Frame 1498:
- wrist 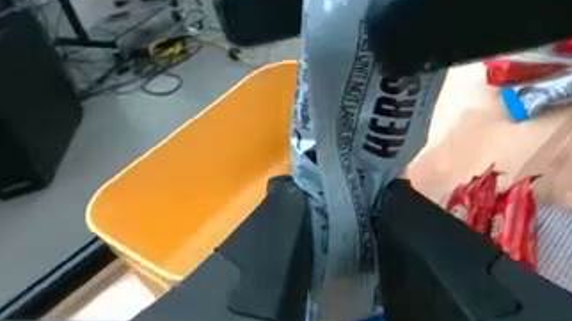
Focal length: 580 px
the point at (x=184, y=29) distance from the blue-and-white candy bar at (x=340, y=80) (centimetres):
341
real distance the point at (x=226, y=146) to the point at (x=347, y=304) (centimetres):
35
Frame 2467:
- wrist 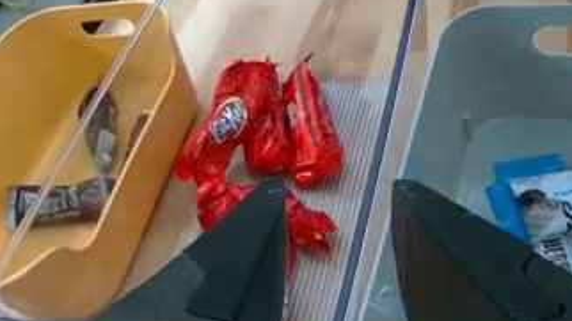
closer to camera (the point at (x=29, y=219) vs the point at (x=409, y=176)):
point at (x=409, y=176)
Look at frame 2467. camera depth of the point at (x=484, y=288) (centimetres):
7
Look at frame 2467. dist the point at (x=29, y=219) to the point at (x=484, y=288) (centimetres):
38
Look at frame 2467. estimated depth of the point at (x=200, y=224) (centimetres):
35
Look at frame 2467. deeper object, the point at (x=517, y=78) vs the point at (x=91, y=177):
point at (x=91, y=177)
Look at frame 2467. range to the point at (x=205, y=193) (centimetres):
34
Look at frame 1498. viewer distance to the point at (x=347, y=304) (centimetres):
11
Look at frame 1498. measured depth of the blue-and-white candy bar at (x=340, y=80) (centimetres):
9
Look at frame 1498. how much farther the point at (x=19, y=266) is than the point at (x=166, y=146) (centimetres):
156
